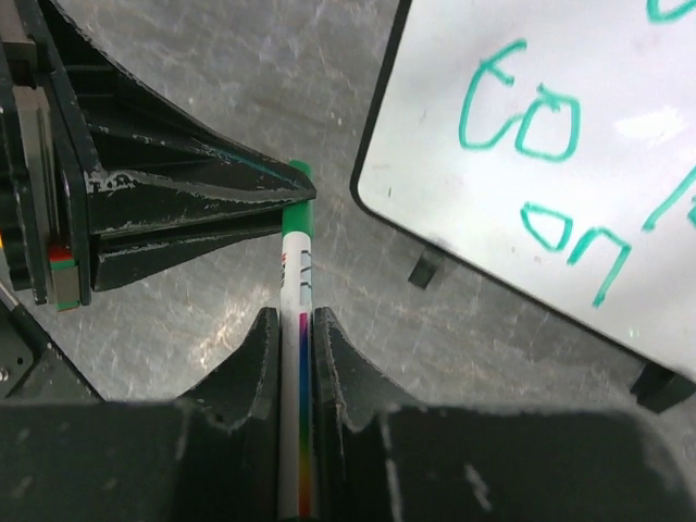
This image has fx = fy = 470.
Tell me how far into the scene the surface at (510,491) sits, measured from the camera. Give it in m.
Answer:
0.032 meters.
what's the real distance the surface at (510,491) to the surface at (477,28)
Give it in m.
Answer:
0.217 meters.
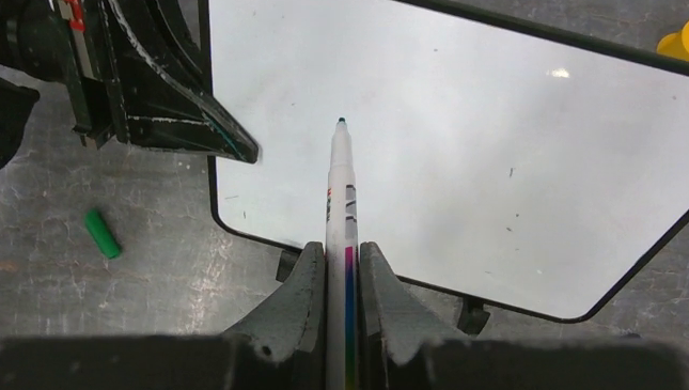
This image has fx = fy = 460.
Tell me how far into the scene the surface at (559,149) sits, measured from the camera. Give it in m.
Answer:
0.259 meters.
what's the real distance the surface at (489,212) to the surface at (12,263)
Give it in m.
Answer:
0.381 meters.
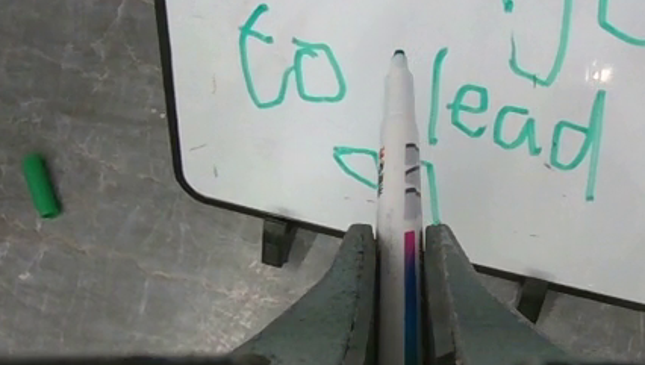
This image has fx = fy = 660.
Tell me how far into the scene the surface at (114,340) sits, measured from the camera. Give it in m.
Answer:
0.423 meters.
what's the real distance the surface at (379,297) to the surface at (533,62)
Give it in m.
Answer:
0.208 meters.
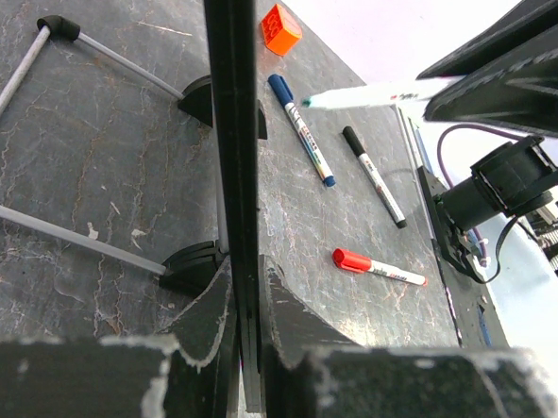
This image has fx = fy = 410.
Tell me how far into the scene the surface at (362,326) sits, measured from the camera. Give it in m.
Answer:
0.309 meters.
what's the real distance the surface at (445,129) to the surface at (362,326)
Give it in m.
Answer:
0.668 meters.
